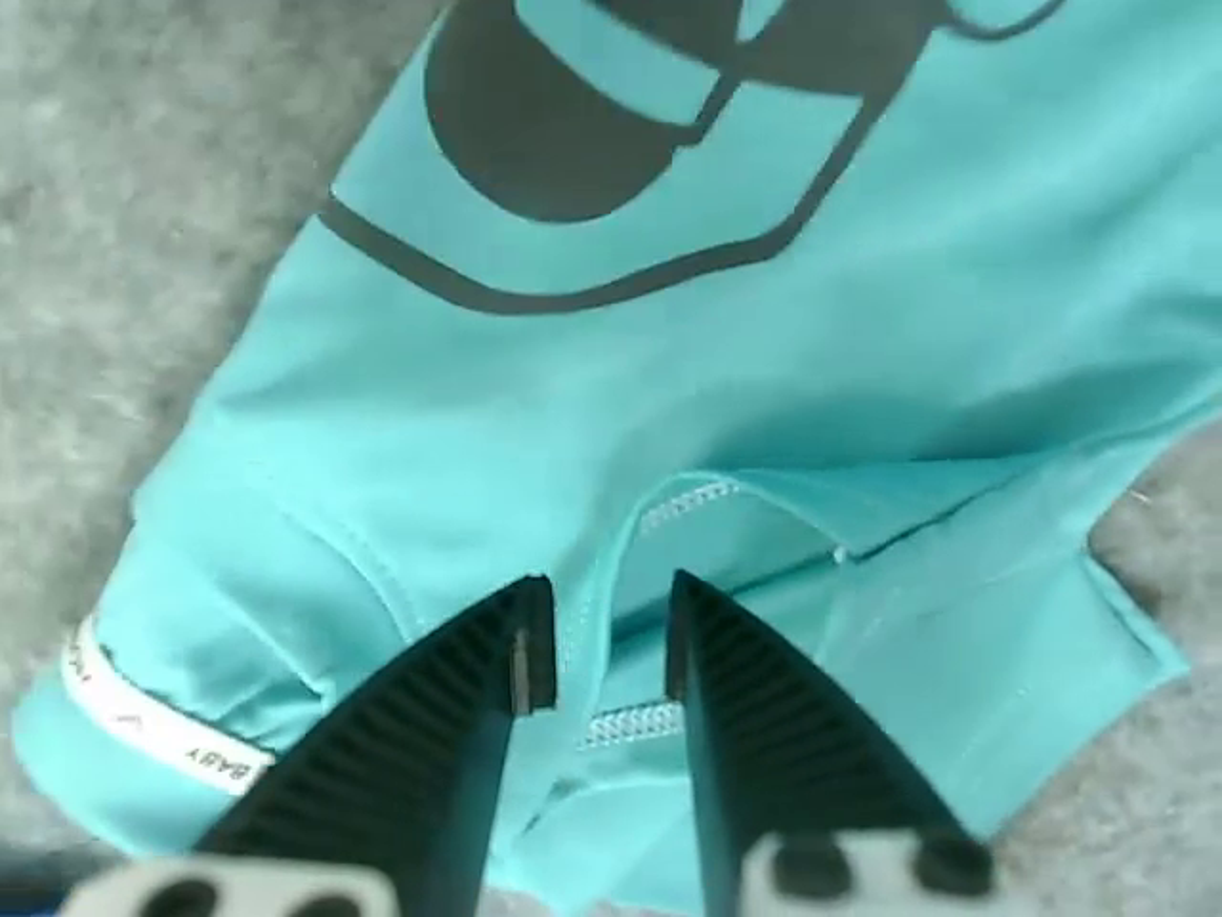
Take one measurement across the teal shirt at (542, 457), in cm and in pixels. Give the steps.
Actual size ≈ 17.3 cm
Edge pixels: (165, 457), (1156, 457)
Size in the image = 1156 - 165 = 991 px
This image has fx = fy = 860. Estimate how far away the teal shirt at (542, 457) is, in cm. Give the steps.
Depth = focal length * actual size / size in the image = 860 * 17.3 / 991 = 15.0 cm
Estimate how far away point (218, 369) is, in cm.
14.0
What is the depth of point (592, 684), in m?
0.165
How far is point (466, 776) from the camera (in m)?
0.093
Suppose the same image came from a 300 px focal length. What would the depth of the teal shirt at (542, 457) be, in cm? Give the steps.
Depth = focal length * actual size / size in the image = 300 * 17.3 / 991 = 5.2 cm
